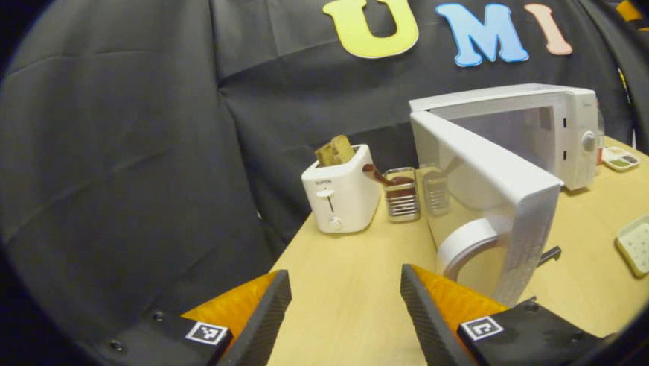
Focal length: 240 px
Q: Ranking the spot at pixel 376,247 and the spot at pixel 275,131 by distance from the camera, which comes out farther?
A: the spot at pixel 275,131
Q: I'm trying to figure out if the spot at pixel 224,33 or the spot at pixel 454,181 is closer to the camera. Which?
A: the spot at pixel 454,181
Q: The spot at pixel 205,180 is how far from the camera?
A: 75.8 cm
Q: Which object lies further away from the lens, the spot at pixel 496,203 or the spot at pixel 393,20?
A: the spot at pixel 393,20
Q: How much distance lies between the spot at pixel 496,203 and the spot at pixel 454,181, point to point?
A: 10.1 cm
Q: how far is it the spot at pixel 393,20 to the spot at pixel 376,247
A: 90.0 cm
